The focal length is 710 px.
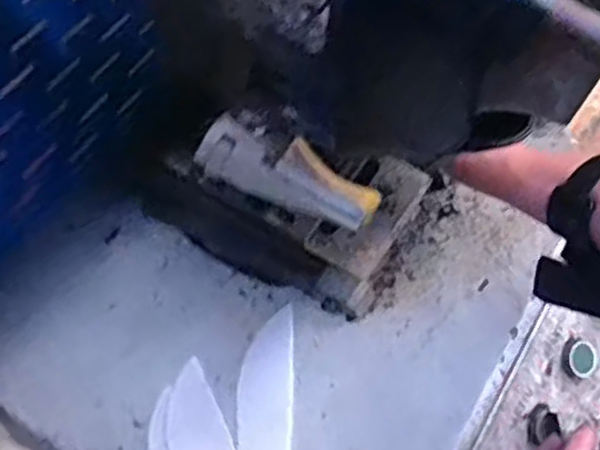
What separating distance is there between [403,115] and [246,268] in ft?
0.98

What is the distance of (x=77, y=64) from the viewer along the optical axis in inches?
28.07

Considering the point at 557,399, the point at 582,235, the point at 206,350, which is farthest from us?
the point at 206,350

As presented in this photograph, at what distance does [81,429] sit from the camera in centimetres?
62.8

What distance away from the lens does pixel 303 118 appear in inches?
18.66

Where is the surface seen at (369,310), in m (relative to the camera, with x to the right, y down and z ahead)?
(0.060, 0.070, 0.594)

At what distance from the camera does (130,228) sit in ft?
2.35

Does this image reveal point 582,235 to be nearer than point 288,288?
Yes

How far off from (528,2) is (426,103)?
103mm

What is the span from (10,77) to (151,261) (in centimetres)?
19.2

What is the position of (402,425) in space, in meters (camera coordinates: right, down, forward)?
(0.079, 0.151, 0.548)

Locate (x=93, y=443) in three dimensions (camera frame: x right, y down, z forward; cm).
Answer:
(-14.6, 16.4, 61.9)

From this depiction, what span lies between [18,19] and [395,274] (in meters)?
0.37

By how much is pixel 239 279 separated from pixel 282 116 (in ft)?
0.68

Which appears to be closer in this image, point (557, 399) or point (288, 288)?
point (557, 399)

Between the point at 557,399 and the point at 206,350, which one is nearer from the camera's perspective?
the point at 557,399

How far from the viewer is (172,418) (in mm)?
607

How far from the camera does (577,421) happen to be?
559mm

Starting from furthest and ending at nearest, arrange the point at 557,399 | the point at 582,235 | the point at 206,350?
the point at 206,350
the point at 557,399
the point at 582,235

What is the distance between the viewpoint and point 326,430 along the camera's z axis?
1.858 ft

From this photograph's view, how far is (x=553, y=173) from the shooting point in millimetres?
417

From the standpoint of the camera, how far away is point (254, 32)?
0.45 meters

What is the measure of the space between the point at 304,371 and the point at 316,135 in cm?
21.0
